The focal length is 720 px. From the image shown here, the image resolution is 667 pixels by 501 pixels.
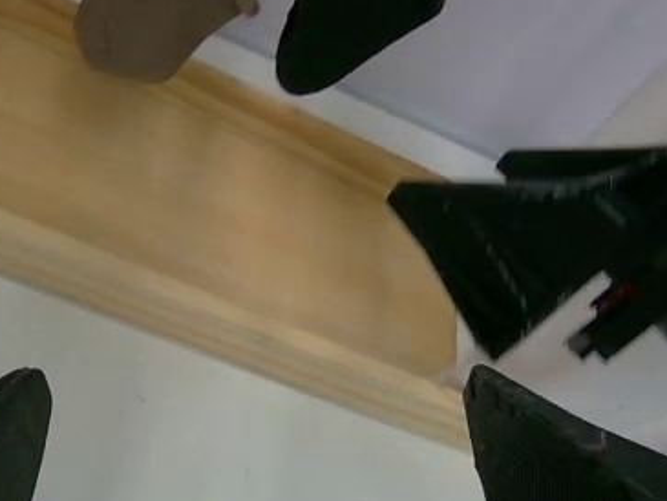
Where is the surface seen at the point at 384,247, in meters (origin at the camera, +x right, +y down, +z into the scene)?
(0.044, -0.002, 0.657)

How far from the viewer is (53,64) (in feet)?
1.905

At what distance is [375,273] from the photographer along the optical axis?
63.4 centimetres

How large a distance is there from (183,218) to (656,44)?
1.656ft

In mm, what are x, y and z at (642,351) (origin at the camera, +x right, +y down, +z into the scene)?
(187, 62, 456)

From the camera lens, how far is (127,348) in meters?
0.479

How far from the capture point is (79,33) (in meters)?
0.452

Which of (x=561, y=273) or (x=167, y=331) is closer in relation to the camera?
(x=561, y=273)

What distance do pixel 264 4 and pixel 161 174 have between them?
9.72 inches

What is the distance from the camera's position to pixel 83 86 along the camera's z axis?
23.01 inches

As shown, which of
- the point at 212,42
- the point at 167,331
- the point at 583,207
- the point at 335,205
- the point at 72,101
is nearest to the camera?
the point at 583,207

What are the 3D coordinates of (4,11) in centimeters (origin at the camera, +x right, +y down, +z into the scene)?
(-26.9, -19.6, 56.5)

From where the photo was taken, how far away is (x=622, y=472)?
91 mm

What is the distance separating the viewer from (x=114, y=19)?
1.425 feet

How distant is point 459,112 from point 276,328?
43.0 centimetres

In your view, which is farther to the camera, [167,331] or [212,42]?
[212,42]

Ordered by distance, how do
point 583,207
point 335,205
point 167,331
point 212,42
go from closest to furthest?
point 583,207 < point 167,331 < point 335,205 < point 212,42

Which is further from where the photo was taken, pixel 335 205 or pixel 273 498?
pixel 335 205

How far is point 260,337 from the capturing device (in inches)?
19.12

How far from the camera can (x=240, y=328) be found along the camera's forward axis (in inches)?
18.93

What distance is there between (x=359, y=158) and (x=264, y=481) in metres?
0.307

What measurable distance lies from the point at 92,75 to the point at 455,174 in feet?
1.272

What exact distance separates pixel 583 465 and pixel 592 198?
6.06 inches
